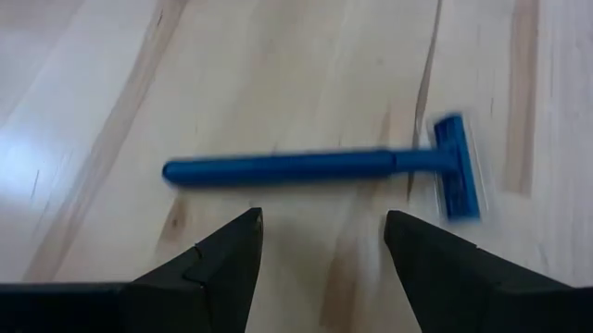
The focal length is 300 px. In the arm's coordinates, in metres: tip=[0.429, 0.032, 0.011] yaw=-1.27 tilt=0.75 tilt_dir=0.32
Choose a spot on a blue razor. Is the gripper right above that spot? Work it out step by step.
Blue razor: pixel (306, 166)
Spot straight below the gripper: (326, 221)
Gap right in the image: about -0.008 m
Gap up in the image: about 0.016 m
Image right, in the arm's axes = (cos(yaw), sin(yaw)) = (cos(-1.27), sin(-1.27)) = (0.296, -0.955)
Image up, in the arm's axes = (-sin(yaw), cos(yaw)) = (0.955, 0.296)
Move = gap right * image right + gap up * image up = -0.008 * (0.296, -0.955) + 0.016 * (0.955, 0.296) = (0.013, 0.012) m
Goal = tip + move = (0.429, 0.032) + (0.013, 0.012) = (0.442, 0.044) m
Distance to move = sqrt(0.013^2 + 0.012^2) = 0.018 m
Lined up (within 0.02 m)? 0.018 < 0.02, so yes
